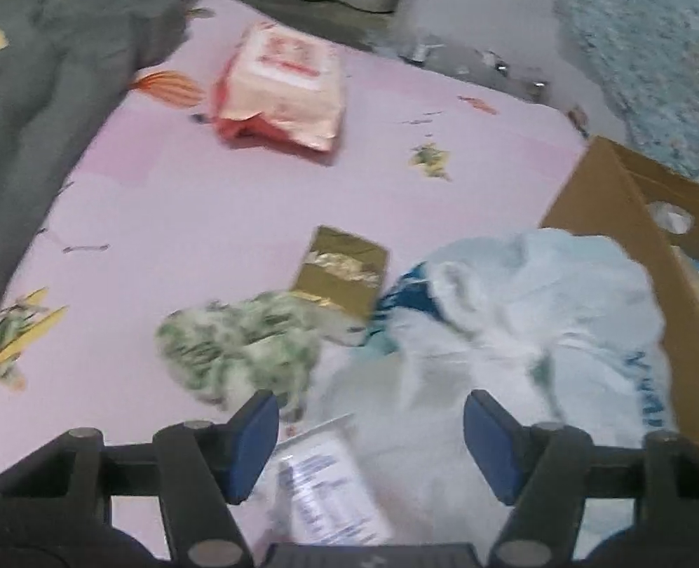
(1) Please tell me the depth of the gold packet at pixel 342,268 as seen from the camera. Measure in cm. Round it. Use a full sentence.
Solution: From the lens, the gold packet at pixel 342,268 is about 33 centimetres away.
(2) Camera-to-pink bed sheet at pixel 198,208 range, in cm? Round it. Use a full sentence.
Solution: Looking through the camera, the pink bed sheet at pixel 198,208 is about 36 centimetres away.
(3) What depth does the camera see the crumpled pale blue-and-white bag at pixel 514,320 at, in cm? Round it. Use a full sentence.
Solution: Relative to the camera, the crumpled pale blue-and-white bag at pixel 514,320 sits at a depth of 25 centimetres.
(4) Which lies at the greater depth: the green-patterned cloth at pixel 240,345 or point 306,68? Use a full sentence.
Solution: Of the green-patterned cloth at pixel 240,345 and point 306,68, the one farther from the camera is point 306,68.
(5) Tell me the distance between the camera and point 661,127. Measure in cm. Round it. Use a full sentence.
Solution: Seen from the camera, point 661,127 lies at a depth of 125 centimetres.
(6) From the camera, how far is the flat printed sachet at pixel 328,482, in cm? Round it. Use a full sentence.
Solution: The flat printed sachet at pixel 328,482 has a depth from the camera of 21 centimetres.
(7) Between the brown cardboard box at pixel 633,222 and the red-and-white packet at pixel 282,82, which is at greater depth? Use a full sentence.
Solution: Between the brown cardboard box at pixel 633,222 and the red-and-white packet at pixel 282,82, the greater distance from the camera belongs to the red-and-white packet.
